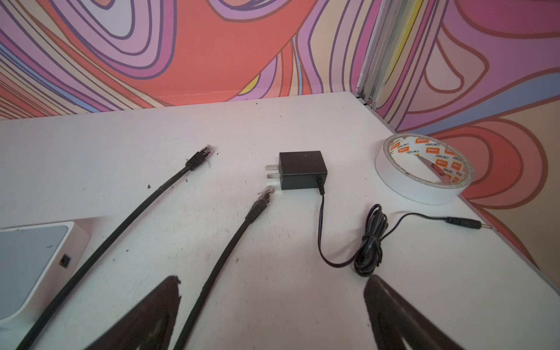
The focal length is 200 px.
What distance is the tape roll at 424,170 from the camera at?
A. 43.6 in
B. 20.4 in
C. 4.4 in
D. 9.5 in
D. 9.5 in
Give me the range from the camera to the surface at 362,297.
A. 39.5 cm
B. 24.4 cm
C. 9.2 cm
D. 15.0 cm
D. 15.0 cm
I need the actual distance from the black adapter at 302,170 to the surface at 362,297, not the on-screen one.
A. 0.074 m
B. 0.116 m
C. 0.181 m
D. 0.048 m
B. 0.116 m
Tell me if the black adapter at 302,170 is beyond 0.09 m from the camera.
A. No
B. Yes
B. Yes
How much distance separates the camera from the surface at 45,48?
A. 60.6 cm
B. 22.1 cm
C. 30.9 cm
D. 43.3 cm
C. 30.9 cm
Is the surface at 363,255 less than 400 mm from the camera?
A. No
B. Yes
B. Yes
